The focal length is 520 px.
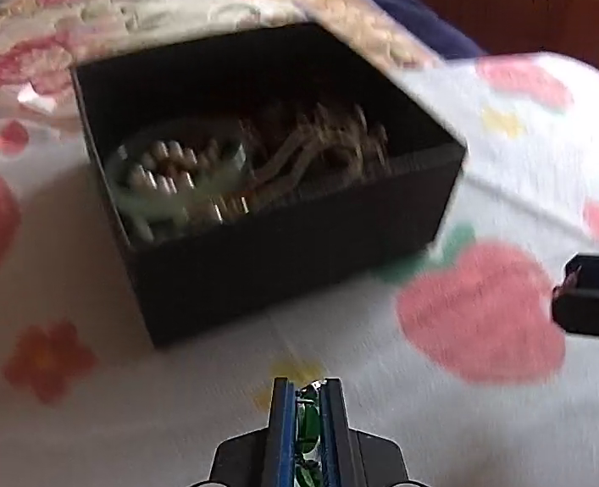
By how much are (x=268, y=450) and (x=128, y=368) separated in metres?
0.10

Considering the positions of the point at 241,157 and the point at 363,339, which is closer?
the point at 363,339

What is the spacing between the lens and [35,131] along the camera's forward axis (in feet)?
2.27

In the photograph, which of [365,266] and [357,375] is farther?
[365,266]

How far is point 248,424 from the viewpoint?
16.6cm

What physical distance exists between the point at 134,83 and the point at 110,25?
2.941 ft

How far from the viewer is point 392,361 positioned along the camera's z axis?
0.19m

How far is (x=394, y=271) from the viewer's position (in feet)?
0.71

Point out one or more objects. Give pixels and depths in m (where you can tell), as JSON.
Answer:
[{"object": "open black box", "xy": [301, 232], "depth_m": 0.171}, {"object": "green bangle", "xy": [172, 179]}, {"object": "green-stone earring", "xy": [306, 425]}]

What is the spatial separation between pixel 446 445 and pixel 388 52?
900 mm

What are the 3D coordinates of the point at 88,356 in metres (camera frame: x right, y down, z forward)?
(-0.078, 0.041, 0.178)

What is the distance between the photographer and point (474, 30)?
1548 mm

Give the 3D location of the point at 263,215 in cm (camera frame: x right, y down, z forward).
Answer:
(-1.1, -0.8, 15.7)

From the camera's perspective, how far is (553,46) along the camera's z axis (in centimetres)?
128.9

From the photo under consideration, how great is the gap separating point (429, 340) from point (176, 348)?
0.314 feet

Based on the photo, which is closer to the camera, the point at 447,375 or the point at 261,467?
the point at 261,467

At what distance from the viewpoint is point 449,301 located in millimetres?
207

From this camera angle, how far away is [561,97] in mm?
340
